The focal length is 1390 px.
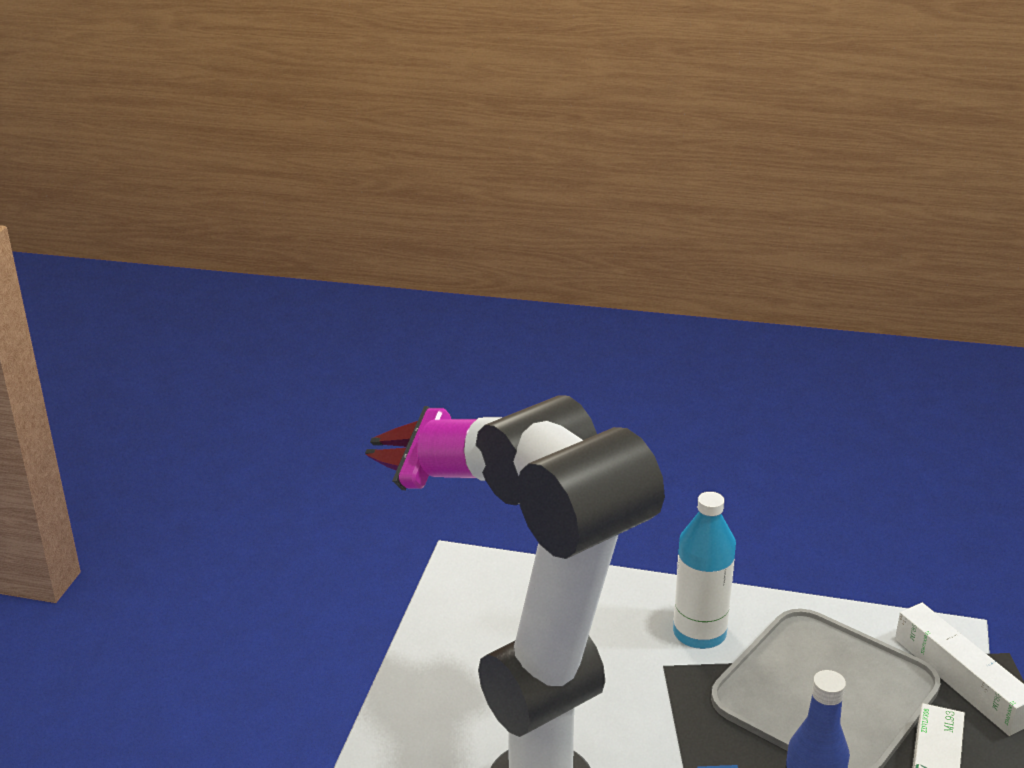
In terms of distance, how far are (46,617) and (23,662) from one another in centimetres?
13.7

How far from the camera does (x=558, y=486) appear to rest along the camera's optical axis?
3.838 ft

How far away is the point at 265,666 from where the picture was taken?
2799mm

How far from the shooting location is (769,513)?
3.227 meters

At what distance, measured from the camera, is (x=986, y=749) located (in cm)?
156.6

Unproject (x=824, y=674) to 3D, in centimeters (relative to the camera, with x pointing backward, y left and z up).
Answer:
(-134.1, -30.2, -28.1)

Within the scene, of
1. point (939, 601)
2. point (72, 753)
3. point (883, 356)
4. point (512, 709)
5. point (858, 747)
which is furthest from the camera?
point (883, 356)

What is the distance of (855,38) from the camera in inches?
139.28

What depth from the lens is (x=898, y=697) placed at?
1.633 m

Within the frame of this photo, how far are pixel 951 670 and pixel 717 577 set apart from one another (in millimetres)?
296

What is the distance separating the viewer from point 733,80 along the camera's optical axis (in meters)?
3.660

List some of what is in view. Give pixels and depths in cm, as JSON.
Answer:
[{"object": "box", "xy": [963, 667], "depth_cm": 162.2}, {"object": "tray", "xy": [789, 668], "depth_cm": 167.6}]

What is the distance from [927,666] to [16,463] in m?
1.869

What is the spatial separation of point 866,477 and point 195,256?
2158 millimetres

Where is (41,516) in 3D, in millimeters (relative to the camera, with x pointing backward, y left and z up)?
(-2864, 970, -273)

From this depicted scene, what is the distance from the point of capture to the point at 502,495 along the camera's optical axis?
1.437 metres

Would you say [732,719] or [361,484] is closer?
[732,719]

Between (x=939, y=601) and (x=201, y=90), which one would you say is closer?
(x=939, y=601)
